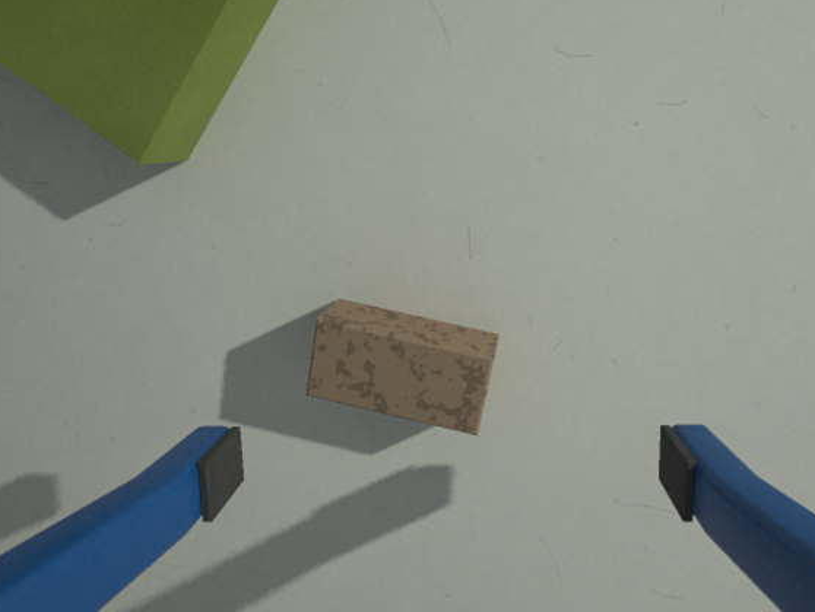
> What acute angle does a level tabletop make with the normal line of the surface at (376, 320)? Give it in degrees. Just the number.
0
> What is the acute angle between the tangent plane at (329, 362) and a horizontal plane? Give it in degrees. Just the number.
0
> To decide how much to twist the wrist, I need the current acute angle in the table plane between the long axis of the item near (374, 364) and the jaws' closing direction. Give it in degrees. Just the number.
12
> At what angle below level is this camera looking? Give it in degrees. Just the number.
69
